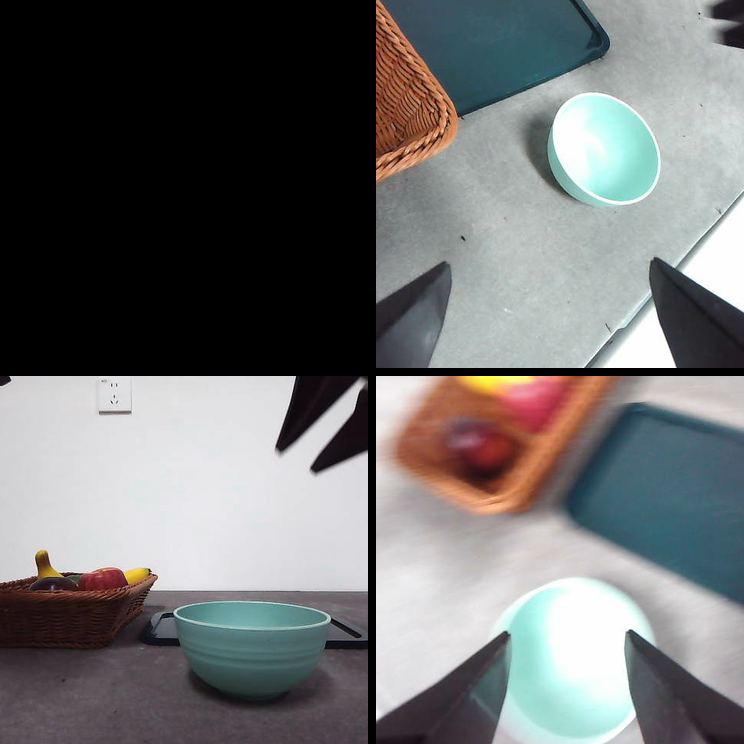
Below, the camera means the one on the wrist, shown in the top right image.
camera depth of the point at 500,347: 29.3 cm
Distance (the wicker basket at 396,113, the point at 670,270): 27.9 cm
dist the point at 382,58 to the point at 606,301: 29.5 cm
